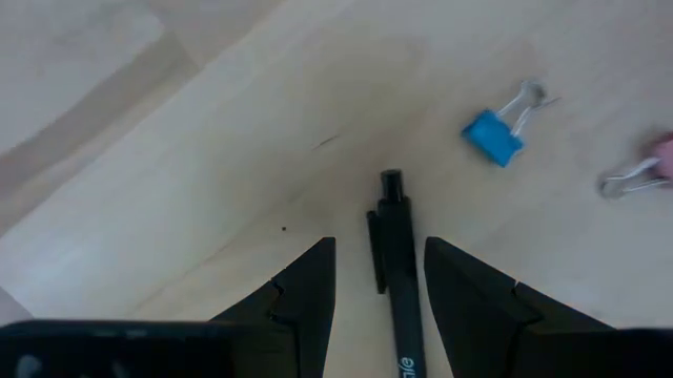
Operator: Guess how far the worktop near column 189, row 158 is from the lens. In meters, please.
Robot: 0.10
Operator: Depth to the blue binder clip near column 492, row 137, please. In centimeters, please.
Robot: 10
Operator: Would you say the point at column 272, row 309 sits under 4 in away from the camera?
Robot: Yes.
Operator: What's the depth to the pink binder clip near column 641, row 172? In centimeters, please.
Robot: 11
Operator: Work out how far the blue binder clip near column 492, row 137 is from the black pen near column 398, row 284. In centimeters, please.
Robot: 5
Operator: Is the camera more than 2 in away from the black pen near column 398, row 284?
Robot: Yes.
